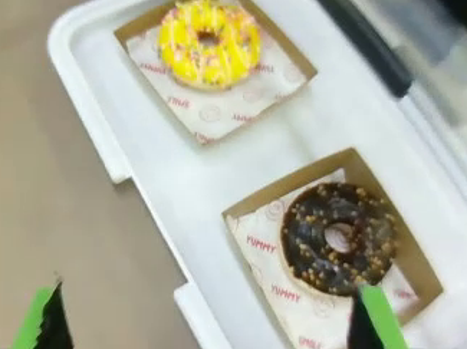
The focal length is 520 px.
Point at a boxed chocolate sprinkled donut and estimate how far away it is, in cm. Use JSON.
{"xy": [322, 230], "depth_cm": 39.0}
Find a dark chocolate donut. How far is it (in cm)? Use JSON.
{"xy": [342, 207], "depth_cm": 39.6}
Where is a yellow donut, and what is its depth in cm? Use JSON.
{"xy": [207, 36], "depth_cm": 47.4}
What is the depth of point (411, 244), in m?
0.389
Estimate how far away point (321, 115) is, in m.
0.464
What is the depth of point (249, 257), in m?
0.400
